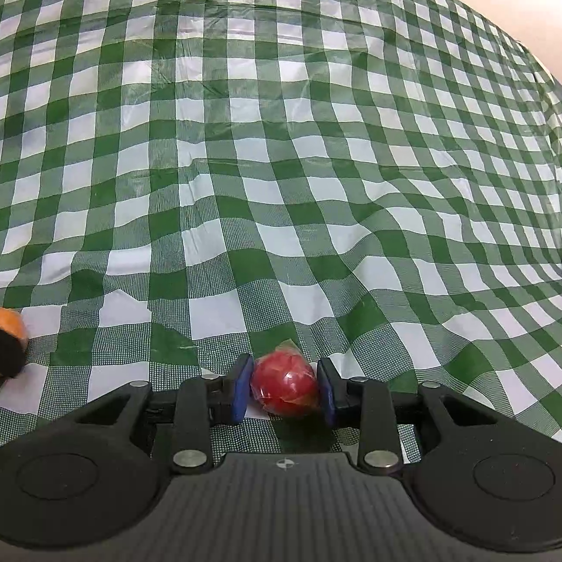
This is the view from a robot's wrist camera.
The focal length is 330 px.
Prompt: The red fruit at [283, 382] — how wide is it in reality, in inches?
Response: 1.0 inches

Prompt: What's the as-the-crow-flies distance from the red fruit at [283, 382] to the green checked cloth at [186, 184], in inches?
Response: 8.4 inches

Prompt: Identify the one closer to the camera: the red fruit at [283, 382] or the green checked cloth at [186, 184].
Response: The red fruit

